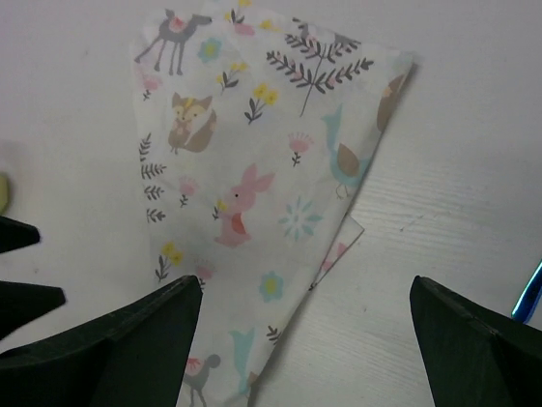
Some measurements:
Q: Would the cloth at (258, 193) need to travel left to come in line with the gripper, which stays still?
1: Yes
2: No
A: 2
Q: Quick check: if the gripper pushes 7 centimeters straight ahead, do the fingertips stop short of the cloth at (258, 193)?
1: No
2: Yes
A: 2
